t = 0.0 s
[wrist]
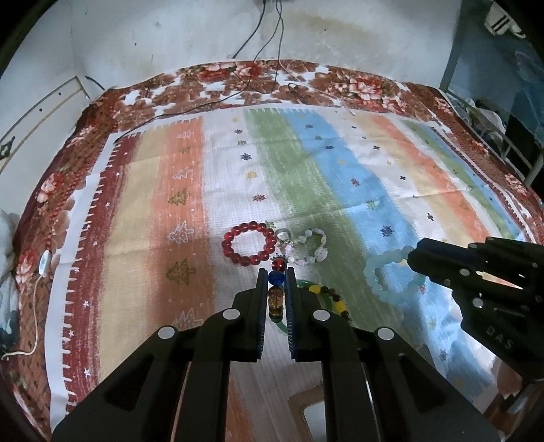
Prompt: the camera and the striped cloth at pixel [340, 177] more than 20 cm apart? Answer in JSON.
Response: {"answer": true}

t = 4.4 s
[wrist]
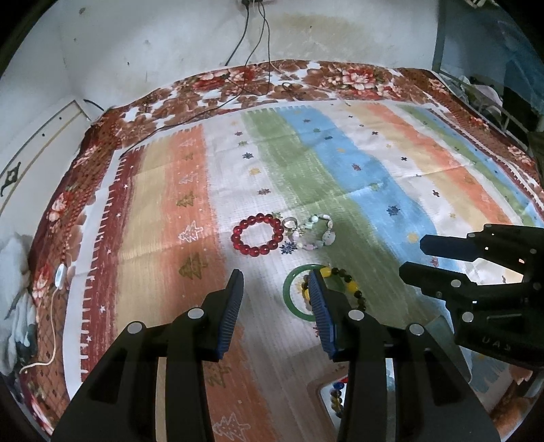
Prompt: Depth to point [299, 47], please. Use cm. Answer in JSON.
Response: {"answer_cm": 74.0}

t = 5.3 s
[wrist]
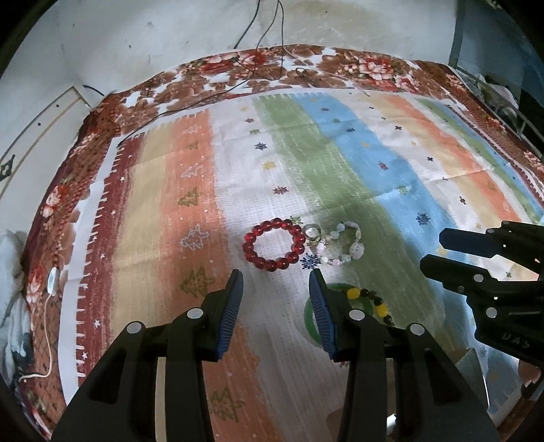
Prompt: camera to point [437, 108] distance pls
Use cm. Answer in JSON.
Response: {"answer_cm": 53.9}

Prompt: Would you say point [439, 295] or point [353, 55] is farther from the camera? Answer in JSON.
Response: {"answer": "point [353, 55]"}

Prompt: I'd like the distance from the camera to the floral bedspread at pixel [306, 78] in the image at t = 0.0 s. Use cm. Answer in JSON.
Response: {"answer_cm": 72.8}

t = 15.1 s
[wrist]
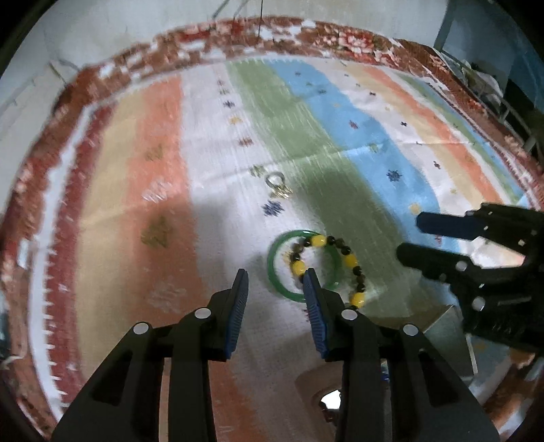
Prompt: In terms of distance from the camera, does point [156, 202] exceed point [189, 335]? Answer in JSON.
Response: {"answer": true}

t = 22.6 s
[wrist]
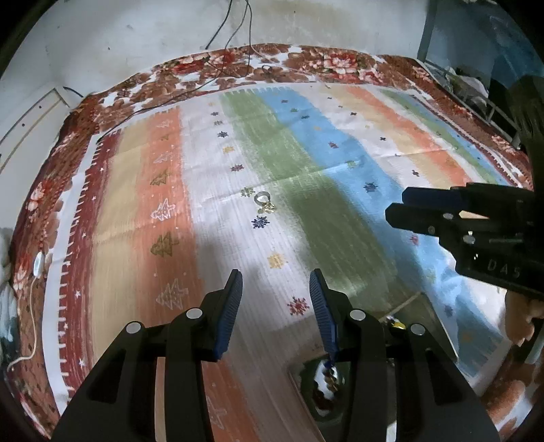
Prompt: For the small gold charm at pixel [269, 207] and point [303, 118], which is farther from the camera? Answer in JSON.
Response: {"answer": "point [303, 118]"}

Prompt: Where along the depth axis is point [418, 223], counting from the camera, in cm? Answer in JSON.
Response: {"answer_cm": 11.0}

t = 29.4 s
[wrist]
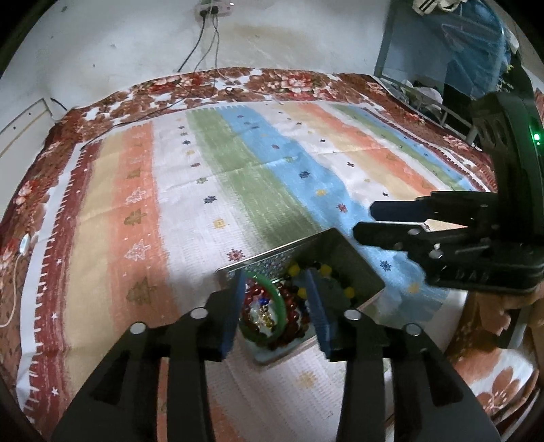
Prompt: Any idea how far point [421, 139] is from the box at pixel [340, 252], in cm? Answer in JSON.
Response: {"answer_cm": 89.4}

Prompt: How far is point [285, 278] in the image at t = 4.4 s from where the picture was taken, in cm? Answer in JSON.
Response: {"answer_cm": 25.5}

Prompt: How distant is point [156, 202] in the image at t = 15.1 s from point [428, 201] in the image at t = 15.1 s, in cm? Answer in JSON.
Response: {"answer_cm": 37.8}

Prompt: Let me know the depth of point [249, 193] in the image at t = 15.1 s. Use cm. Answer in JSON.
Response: {"answer_cm": 24.0}

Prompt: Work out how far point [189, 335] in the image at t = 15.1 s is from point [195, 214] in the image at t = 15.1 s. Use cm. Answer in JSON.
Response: {"answer_cm": 17.7}

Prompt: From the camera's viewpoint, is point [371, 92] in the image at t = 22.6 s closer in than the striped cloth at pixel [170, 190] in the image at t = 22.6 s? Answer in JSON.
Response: {"answer": false}

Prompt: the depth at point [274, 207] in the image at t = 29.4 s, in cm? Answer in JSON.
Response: {"answer_cm": 34.0}

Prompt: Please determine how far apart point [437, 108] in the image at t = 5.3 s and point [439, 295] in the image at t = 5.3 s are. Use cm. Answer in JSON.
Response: {"answer_cm": 77.8}

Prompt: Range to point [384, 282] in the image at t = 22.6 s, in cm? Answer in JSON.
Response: {"answer_cm": 22.9}

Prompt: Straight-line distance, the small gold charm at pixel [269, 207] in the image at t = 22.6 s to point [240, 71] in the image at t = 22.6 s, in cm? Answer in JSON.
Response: {"answer_cm": 67.5}

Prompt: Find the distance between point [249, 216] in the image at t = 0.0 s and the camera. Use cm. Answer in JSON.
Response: {"answer_cm": 32.1}

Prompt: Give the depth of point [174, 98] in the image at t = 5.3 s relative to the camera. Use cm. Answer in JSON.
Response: {"answer_cm": 54.2}

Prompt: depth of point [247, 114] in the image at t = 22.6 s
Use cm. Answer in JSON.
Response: {"answer_cm": 44.7}

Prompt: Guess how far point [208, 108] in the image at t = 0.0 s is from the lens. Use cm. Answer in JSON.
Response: {"answer_cm": 54.7}

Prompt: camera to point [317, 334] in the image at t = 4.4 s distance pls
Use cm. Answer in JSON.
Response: {"answer_cm": 20.9}

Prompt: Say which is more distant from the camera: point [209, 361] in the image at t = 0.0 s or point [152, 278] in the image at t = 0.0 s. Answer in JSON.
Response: {"answer": "point [152, 278] in the image at t = 0.0 s"}

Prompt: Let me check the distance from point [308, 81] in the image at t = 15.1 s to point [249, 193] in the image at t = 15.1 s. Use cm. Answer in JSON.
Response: {"answer_cm": 34.8}

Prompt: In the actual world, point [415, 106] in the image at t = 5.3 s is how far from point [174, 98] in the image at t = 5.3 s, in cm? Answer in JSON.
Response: {"answer_cm": 82.3}

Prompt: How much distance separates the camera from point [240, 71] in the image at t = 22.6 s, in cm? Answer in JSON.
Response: {"answer_cm": 63.8}

